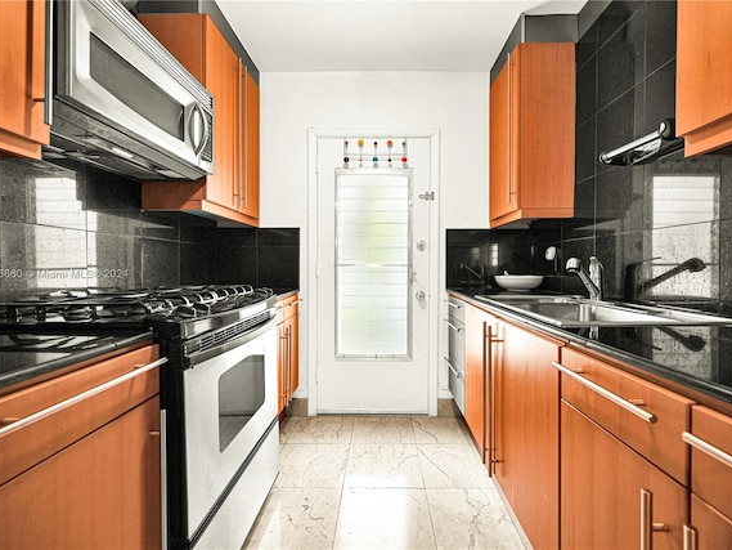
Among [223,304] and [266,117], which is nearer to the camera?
[223,304]

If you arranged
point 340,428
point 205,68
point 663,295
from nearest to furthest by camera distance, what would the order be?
point 663,295 < point 205,68 < point 340,428

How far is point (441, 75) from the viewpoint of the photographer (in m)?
3.43

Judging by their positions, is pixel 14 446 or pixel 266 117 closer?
pixel 14 446

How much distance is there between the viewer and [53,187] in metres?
1.81

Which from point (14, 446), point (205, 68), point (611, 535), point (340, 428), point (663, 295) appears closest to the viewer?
point (14, 446)

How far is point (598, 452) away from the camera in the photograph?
111 centimetres

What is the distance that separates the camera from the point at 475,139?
3.44m

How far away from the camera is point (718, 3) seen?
45.7 inches

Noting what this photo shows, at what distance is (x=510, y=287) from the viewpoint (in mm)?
3079

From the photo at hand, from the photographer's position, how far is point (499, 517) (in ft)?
6.73

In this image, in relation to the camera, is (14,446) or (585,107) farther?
(585,107)

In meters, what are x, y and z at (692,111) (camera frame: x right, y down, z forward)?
(0.87, -0.43, 1.26)

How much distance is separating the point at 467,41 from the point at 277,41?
46.7 inches

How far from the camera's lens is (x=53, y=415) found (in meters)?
0.91

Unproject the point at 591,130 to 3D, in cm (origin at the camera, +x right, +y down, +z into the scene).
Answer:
(118, -75, 248)

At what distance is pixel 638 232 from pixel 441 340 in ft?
5.65

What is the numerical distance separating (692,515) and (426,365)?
2.72m

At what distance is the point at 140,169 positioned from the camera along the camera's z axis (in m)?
2.12

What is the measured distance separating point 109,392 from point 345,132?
2730mm

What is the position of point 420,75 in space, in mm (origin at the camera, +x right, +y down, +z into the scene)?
(390, -1435, 3444)

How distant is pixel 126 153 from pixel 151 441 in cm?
110

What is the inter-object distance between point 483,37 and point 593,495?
2.67 m
